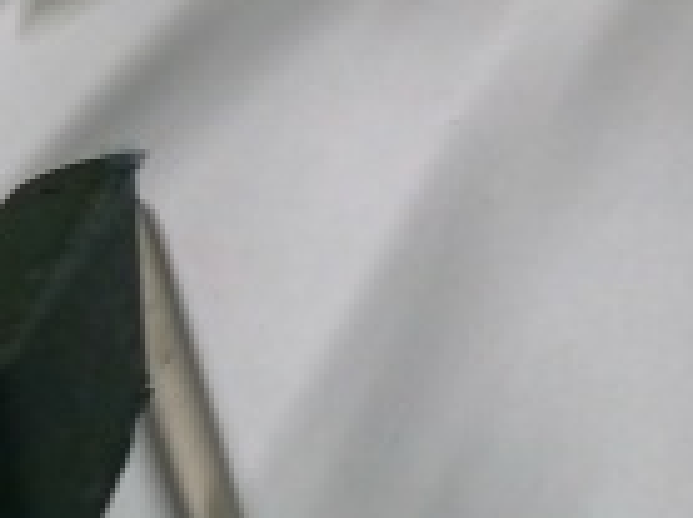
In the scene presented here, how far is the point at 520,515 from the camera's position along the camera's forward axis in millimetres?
183

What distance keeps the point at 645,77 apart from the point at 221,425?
128mm

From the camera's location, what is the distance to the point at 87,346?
0.085m

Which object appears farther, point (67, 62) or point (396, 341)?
point (67, 62)

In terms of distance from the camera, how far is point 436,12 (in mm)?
251

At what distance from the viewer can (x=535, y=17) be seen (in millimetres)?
253

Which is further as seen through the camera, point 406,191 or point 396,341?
point 406,191

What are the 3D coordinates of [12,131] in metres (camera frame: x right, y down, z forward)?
(-0.067, -0.026, 0.217)

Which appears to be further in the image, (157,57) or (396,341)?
(157,57)

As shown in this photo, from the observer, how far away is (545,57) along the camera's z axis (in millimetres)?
246

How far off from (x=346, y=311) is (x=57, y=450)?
12.5 centimetres

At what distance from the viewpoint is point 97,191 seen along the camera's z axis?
0.092 meters

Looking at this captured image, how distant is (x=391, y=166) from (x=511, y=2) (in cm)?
6.1

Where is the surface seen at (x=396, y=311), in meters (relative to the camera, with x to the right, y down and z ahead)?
(0.009, 0.009, 0.203)

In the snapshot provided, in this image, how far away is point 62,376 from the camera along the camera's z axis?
7.9cm

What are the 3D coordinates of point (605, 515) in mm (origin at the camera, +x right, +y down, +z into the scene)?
(43, 42, 184)

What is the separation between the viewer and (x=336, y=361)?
0.196 metres

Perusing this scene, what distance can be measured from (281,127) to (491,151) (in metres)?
0.044

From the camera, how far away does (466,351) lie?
7.87 inches

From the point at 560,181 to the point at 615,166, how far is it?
1.4cm

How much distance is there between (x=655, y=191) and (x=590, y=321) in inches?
1.49
